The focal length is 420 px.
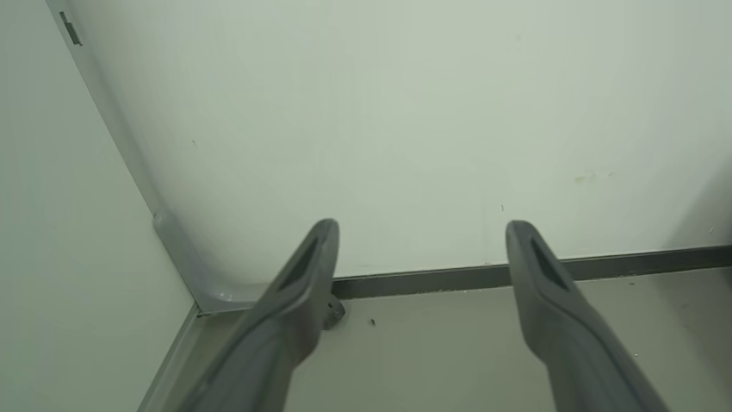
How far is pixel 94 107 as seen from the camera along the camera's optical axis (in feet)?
1.837

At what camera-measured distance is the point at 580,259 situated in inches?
26.93

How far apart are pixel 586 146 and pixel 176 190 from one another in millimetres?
615

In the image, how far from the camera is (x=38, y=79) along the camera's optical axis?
1.593 ft

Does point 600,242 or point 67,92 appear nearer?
point 67,92

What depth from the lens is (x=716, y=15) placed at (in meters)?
0.461

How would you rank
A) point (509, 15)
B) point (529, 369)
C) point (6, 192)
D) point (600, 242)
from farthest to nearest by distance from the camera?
point (600, 242)
point (529, 369)
point (509, 15)
point (6, 192)

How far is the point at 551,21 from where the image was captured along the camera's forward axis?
1.619 ft

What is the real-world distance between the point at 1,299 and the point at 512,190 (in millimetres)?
613

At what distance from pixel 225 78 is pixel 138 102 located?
0.419 feet

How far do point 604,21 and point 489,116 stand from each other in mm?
181

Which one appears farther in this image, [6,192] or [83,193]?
[83,193]

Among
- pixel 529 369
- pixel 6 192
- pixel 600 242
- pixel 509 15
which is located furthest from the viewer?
pixel 600 242

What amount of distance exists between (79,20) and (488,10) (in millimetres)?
499

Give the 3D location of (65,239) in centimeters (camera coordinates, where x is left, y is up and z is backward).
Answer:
(33.2, -3.7, -50.0)

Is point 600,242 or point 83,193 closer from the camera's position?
point 83,193

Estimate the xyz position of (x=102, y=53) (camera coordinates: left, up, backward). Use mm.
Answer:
(332, 193, -570)

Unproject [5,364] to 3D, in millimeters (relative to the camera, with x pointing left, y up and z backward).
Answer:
(335, -148, -415)

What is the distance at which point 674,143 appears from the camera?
1.822ft

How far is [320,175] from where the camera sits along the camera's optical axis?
25.23 inches

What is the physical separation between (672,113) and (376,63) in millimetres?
417

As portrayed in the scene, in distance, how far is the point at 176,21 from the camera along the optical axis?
0.544 metres

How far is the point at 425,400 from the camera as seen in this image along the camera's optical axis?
0.578 m
